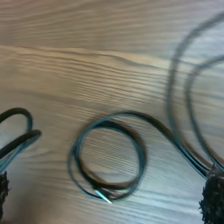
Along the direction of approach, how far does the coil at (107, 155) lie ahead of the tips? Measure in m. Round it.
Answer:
0.17 m
